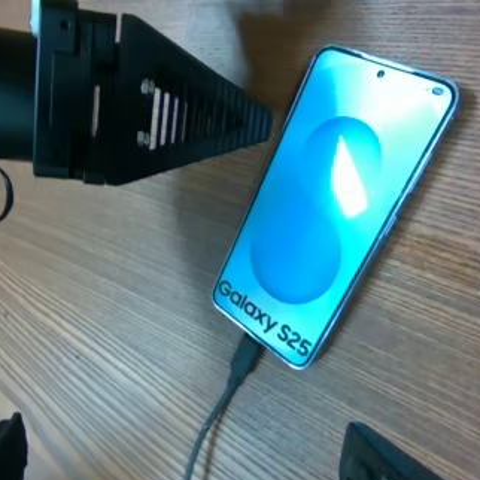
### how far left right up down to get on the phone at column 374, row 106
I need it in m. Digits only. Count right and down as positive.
[+0.083, -0.048]

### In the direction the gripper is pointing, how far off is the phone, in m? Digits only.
0.151

